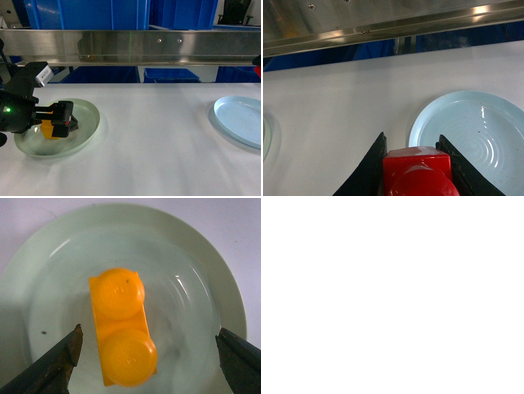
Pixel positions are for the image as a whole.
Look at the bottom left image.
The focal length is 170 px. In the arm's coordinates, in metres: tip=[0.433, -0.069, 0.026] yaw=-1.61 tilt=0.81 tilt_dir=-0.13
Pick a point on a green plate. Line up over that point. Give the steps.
Green plate: pixel (204, 279)
Where the gripper would land: (148, 336)
Offset right in the image ≈ 0.054 m
Offset up in the image ≈ 0.048 m
Image right, in the arm's axes = (cos(yaw), sin(yaw)) = (cos(-1.61), sin(-1.61)) = (-0.039, -0.999)
Image up, in the arm's axes = (-sin(yaw), cos(yaw)) = (0.999, -0.039)
Move = offset right × image right + offset up × image up = 0.054 × (-0.039, -0.999) + 0.048 × (0.999, -0.039) = (0.046, -0.056) m
New position = tip + move = (0.433, -0.069) + (0.046, -0.056) = (0.479, -0.125) m
Distance to move = √(0.046² + (-0.056)²) = 0.072 m
Already lined up (within 0.02 m)? 0.072 ≥ 0.02, so no
